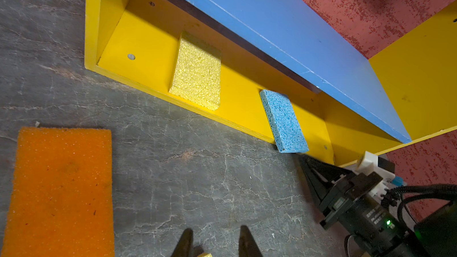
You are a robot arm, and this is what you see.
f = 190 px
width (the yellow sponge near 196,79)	7.5 cm
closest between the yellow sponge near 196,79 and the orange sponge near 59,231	the orange sponge
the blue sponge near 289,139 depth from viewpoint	35.2 cm
